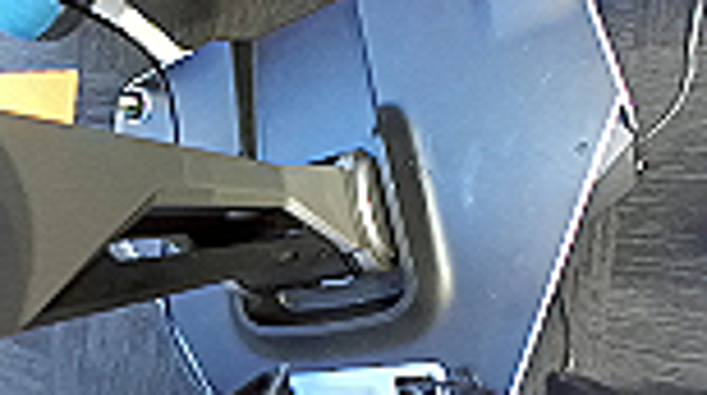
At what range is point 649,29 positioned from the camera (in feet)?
1.916

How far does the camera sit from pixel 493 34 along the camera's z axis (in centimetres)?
42.5

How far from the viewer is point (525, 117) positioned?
401 mm

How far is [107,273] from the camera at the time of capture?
0.536ft

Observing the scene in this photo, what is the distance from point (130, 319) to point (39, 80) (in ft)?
2.296

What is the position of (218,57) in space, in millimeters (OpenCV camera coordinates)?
(-194, -201, 570)

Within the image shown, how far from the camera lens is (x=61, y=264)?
141 millimetres

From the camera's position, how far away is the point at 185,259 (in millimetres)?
207

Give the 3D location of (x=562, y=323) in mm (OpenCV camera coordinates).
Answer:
(327, 198, 631)

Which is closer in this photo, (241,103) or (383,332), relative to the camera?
(383,332)

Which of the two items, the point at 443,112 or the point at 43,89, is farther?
the point at 43,89

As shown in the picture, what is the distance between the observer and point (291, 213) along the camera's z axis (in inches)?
11.88

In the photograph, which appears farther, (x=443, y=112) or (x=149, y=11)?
(x=149, y=11)

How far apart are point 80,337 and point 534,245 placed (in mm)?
1068

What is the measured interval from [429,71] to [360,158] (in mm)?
141

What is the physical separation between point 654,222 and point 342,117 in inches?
19.17

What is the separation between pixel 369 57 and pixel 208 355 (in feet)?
1.369

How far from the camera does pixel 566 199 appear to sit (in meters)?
0.377

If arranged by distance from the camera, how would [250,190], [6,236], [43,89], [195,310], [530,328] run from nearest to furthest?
[6,236], [250,190], [530,328], [195,310], [43,89]

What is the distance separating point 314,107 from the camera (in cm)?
53.3

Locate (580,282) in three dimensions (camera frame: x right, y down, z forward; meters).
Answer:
(0.351, 0.131, 0.624)

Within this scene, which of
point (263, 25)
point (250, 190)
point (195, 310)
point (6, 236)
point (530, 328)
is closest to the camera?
point (6, 236)

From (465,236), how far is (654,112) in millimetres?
412
